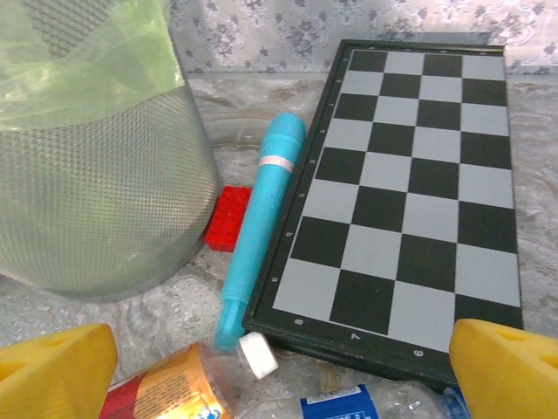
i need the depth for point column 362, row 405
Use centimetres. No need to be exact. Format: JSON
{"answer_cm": 19}
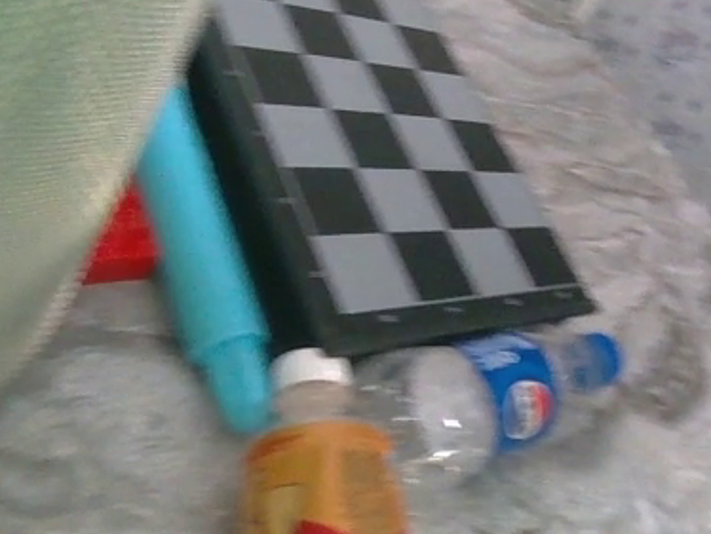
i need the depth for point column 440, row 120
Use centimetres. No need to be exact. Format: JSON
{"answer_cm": 44}
